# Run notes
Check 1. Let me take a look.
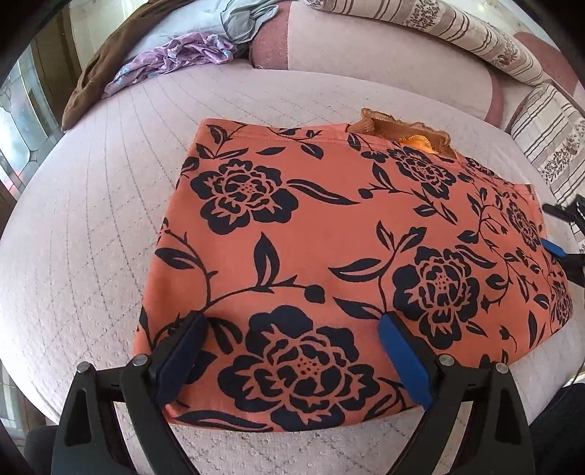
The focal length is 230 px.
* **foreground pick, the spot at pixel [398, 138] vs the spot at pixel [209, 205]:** the spot at pixel [209, 205]
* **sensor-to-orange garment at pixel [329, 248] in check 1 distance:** 14.8 centimeters
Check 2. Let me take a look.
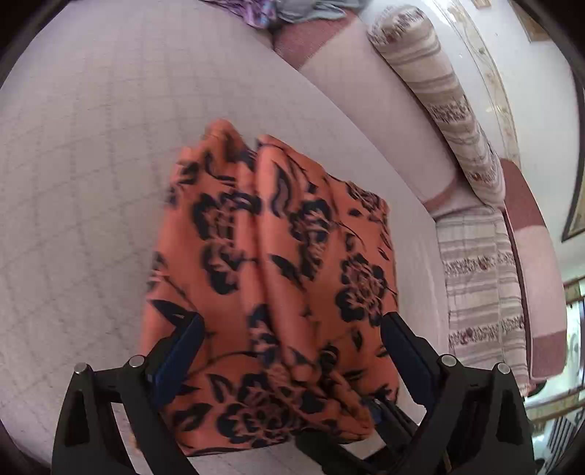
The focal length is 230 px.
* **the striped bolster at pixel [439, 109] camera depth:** 43.6 centimeters
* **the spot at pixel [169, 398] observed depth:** 6.4 centimeters
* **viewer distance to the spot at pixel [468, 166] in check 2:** 57.1 centimeters
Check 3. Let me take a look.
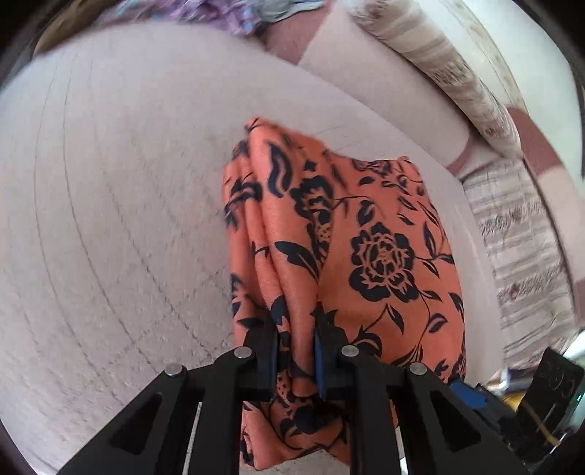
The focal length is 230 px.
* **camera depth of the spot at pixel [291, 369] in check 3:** 9.8 centimeters
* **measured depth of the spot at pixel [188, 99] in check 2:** 19.2 centimeters
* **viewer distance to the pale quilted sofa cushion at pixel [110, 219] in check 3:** 13.2 centimeters
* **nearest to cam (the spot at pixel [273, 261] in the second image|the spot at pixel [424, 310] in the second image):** the spot at pixel [273, 261] in the second image
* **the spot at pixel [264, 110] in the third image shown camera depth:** 28.6 centimeters
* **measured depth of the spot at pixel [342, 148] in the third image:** 34.0 centimeters
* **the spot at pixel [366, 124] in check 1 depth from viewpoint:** 23.2 centimeters
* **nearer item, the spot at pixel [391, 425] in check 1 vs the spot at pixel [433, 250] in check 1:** the spot at pixel [391, 425] in check 1
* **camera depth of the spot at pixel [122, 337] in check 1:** 12.1 centimeters
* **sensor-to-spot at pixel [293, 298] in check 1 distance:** 12.9 centimeters
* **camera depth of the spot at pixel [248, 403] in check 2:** 13.2 centimeters
